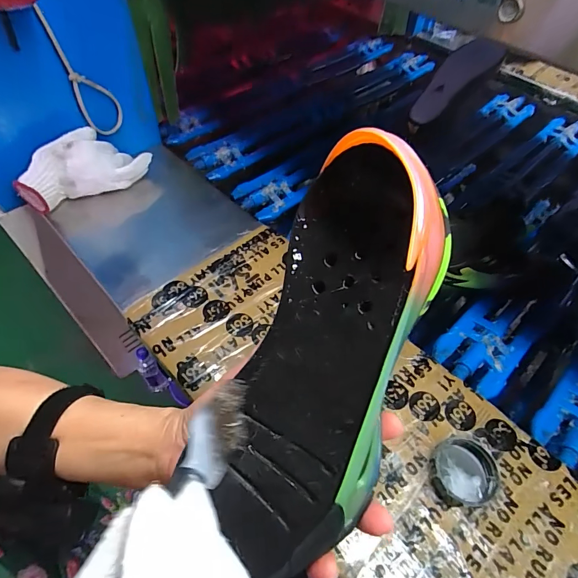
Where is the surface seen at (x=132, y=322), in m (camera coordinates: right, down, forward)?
(-0.196, 0.042, 0.478)

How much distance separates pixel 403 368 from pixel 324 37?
3.571 ft

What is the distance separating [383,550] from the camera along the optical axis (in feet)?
1.138

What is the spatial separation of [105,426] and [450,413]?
0.347 m

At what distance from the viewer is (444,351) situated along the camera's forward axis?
0.509 metres

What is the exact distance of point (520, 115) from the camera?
2.894 feet

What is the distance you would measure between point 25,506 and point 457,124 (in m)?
0.930

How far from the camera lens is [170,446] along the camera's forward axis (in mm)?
262

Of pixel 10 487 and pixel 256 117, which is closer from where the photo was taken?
pixel 10 487

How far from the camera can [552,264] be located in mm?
540

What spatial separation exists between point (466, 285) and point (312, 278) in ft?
1.220

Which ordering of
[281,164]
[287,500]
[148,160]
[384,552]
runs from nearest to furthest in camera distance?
1. [287,500]
2. [384,552]
3. [148,160]
4. [281,164]

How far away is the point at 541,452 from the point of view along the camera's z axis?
1.329 feet

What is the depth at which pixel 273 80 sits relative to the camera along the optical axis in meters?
0.893

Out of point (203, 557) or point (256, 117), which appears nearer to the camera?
point (203, 557)

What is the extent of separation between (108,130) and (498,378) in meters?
0.691

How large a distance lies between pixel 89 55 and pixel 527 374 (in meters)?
0.944

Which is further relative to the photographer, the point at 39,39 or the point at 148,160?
the point at 148,160

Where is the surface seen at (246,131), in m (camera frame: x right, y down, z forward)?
(-0.087, -0.320, 0.777)

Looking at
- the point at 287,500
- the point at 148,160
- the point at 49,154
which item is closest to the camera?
the point at 287,500

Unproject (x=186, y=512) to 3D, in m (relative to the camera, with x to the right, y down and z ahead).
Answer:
(-0.048, 0.105, 0.180)

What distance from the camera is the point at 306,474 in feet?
0.697

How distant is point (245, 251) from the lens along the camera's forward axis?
0.553 metres
